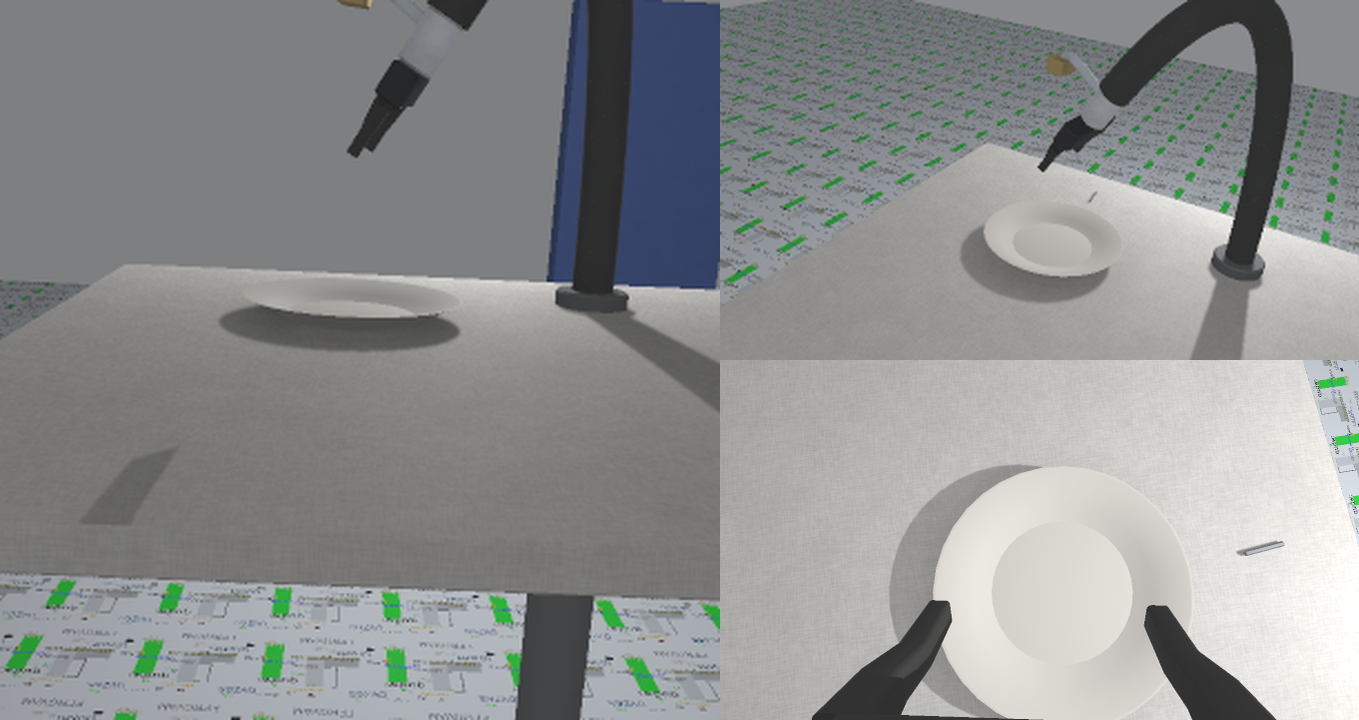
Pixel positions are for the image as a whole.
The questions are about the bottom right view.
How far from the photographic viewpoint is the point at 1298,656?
31.6cm

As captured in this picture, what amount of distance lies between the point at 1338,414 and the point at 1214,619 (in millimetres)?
1395

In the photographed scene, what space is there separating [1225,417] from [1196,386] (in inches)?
1.87

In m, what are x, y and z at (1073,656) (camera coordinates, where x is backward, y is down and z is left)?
(-0.308, 0.114, -0.033)

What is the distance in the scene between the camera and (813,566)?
0.319 m

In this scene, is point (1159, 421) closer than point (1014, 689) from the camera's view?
No

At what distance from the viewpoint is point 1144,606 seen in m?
0.312

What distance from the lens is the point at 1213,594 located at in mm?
323

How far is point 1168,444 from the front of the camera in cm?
34.4

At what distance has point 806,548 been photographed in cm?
32.2

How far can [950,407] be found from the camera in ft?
1.133

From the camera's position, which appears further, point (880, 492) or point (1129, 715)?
point (880, 492)

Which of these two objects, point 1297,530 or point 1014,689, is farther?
point 1297,530

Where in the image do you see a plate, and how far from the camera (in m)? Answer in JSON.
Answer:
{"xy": [1060, 595], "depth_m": 0.316}

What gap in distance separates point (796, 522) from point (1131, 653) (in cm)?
36.4

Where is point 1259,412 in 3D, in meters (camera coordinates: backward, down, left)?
(-0.351, -0.142, -0.246)

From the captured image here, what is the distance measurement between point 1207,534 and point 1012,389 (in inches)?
10.40

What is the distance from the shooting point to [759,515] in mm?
325
